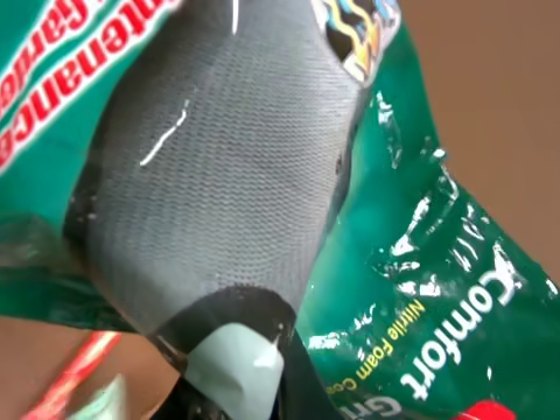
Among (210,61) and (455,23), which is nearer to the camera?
(210,61)

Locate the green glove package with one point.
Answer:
[462, 293]

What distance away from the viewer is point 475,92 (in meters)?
0.492

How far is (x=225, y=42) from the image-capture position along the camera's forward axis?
2.79 inches

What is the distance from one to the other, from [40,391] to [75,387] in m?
0.039

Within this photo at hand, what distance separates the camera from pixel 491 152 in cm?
53.2

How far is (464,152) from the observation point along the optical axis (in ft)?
1.801

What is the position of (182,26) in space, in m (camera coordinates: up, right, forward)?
(0.034, -0.018, 0.070)

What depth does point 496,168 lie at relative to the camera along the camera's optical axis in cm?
54.5

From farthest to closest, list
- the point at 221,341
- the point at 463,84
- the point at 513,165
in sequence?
the point at 513,165, the point at 463,84, the point at 221,341

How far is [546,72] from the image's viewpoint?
0.448m

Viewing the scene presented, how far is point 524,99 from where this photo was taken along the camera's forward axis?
475mm

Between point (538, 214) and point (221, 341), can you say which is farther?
point (538, 214)

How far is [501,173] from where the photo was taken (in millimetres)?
546

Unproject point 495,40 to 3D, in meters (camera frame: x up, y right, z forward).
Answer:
(0.194, 0.245, 0.447)

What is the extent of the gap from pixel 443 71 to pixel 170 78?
0.501 meters

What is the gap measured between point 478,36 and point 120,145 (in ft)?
1.641

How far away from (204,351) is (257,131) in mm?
42
